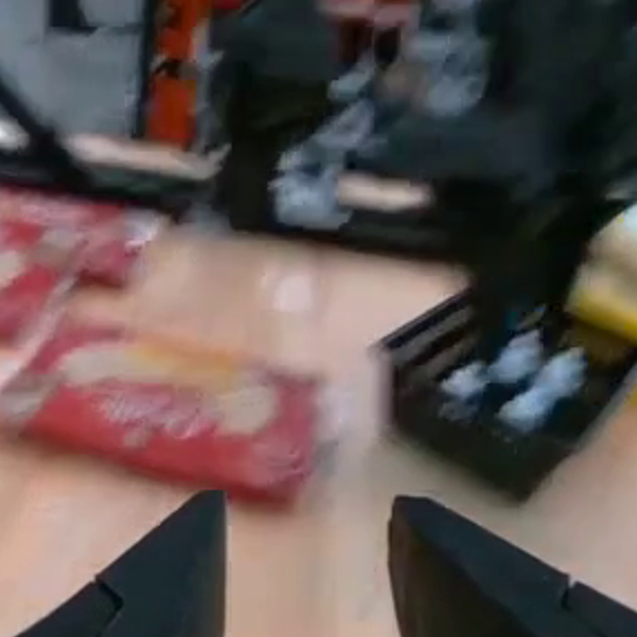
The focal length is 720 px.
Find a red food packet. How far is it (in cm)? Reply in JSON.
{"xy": [190, 413], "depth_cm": 36.3}
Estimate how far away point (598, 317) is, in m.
0.45
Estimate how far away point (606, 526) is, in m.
0.36
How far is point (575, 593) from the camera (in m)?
0.07
